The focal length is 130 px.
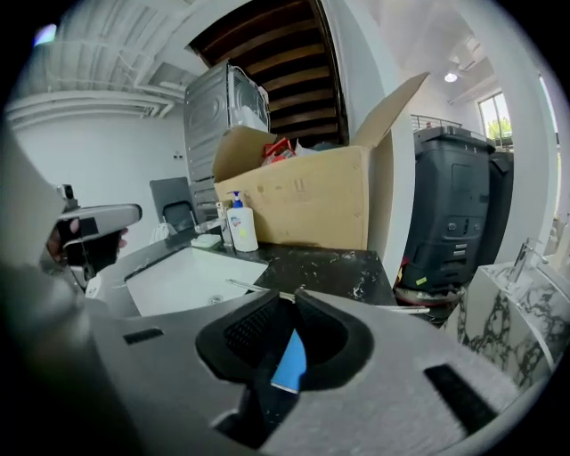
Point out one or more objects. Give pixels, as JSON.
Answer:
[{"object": "black bin", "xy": [454, 223]}, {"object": "blue handle", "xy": [290, 361]}]

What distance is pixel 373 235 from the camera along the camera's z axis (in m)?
0.691

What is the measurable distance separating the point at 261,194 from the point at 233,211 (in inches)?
3.98

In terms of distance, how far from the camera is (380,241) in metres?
0.583

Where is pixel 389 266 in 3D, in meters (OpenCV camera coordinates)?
(0.498, 0.203, 0.543)

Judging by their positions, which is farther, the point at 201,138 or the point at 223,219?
the point at 201,138

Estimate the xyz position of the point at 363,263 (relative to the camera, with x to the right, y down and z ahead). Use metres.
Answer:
(0.197, 0.098, 0.310)

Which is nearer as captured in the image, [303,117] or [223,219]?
[223,219]

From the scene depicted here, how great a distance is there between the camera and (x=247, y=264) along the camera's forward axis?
1.231 ft

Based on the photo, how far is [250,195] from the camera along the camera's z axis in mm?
416

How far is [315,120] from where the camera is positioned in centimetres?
161.4

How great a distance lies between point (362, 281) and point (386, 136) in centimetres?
56.2

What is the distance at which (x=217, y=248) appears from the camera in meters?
0.467

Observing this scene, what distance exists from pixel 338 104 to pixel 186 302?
2158 millimetres

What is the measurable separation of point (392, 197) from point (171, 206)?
2.614 meters

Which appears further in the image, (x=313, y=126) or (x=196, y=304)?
(x=313, y=126)

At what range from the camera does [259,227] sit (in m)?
0.467

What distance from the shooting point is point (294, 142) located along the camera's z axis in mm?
1984
